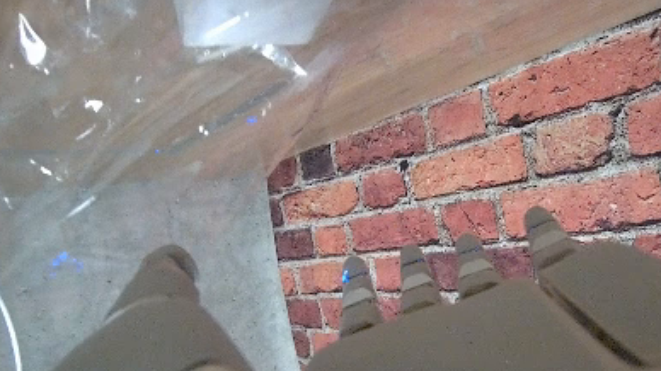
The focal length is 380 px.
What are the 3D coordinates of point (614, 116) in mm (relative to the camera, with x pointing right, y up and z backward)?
(320, 71, -398)

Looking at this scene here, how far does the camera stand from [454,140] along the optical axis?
53.3 centimetres

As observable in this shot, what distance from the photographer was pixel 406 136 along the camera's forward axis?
1.943 feet

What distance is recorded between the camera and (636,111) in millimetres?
384

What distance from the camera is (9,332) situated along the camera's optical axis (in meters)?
0.620

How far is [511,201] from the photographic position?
19.03 inches

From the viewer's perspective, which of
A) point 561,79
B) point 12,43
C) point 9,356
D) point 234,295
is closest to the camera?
point 12,43

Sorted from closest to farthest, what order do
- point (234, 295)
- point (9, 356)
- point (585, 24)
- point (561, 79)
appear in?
point (585, 24), point (561, 79), point (9, 356), point (234, 295)

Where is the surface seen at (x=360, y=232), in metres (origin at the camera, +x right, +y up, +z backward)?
(0.057, -0.079, -0.675)

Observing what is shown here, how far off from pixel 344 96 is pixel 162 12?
9.80 inches

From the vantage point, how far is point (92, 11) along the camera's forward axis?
0.754ft

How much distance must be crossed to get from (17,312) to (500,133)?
75.2 cm

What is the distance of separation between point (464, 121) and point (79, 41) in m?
0.430

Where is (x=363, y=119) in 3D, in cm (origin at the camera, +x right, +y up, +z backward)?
(5.5, 9.2, -59.7)

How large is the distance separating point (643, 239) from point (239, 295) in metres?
0.727

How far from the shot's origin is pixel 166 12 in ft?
0.792

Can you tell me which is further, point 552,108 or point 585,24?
point 552,108

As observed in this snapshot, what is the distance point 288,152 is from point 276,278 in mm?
326

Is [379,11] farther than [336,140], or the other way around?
[336,140]

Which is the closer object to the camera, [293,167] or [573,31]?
[573,31]

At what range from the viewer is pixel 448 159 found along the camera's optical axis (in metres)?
0.544

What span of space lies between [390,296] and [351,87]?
1.169 ft

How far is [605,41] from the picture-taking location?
400 mm
